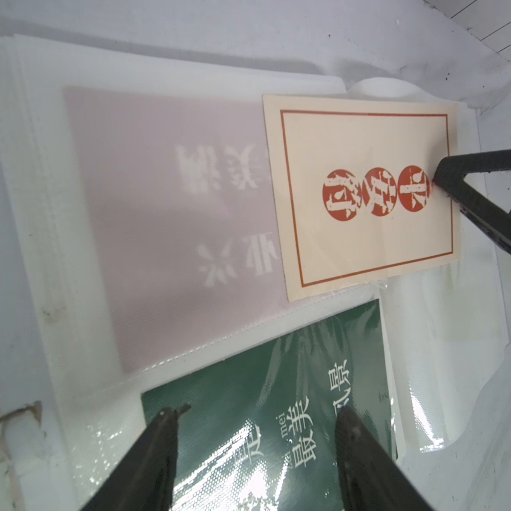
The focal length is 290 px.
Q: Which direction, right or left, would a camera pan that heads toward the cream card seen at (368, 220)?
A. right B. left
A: A. right
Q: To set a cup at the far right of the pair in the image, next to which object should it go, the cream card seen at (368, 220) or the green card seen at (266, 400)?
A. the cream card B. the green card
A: A. the cream card
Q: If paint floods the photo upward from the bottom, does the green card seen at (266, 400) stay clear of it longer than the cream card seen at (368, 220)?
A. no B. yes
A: A. no
